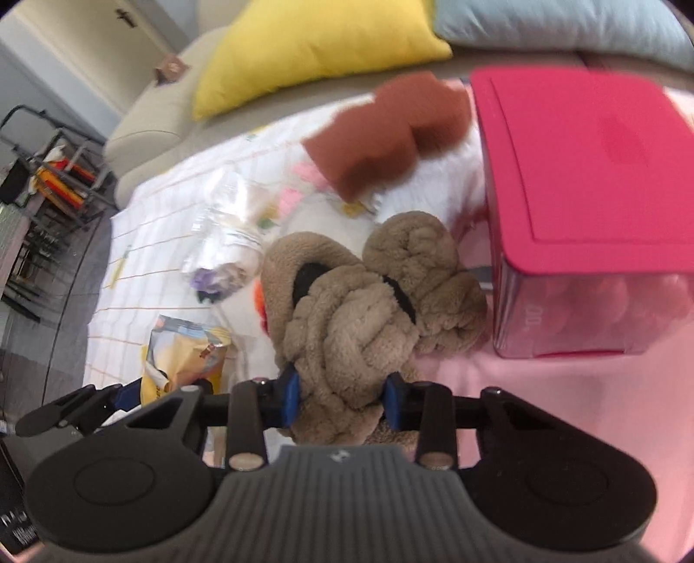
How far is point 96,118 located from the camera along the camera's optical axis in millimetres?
1448

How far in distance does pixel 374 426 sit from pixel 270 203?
0.261 m

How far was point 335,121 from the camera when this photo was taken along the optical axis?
219 millimetres

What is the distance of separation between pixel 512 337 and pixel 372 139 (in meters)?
0.147

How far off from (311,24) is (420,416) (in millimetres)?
460

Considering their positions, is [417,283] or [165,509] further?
[417,283]

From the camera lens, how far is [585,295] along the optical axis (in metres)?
0.105

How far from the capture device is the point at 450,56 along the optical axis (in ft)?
1.039

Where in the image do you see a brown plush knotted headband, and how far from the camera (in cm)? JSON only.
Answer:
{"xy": [360, 312], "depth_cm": 12.7}

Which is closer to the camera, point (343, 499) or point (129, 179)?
point (343, 499)

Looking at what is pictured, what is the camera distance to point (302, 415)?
0.123 metres

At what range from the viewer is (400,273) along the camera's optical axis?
14.9 centimetres

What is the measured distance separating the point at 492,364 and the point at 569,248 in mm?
120

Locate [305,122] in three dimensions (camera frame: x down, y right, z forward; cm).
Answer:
(-21.1, -4.7, 36.3)

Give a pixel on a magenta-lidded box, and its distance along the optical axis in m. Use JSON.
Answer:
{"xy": [581, 173], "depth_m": 0.086}

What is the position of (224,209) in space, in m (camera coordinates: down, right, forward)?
(-0.073, -0.105, 0.266)

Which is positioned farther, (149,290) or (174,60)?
(174,60)

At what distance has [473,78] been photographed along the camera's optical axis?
0.414 ft

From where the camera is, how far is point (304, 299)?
0.140m

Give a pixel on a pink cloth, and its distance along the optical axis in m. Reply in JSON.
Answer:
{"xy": [521, 373], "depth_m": 0.173}
